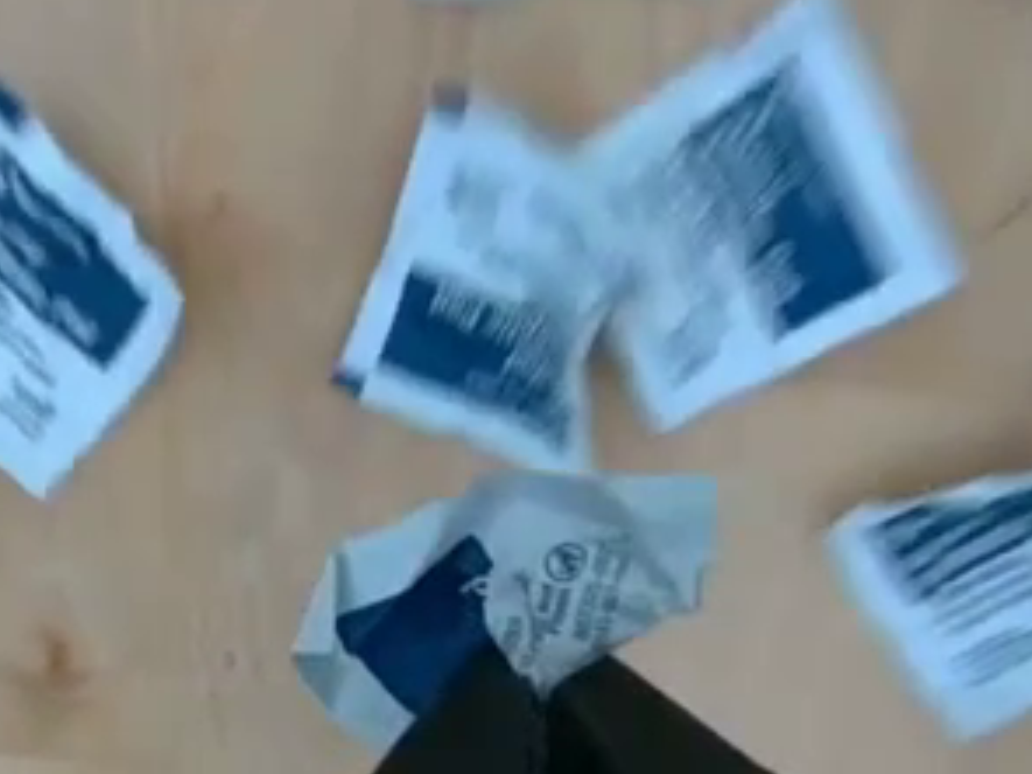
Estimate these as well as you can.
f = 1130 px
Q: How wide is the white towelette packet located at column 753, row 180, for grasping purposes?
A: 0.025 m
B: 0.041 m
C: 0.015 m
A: B
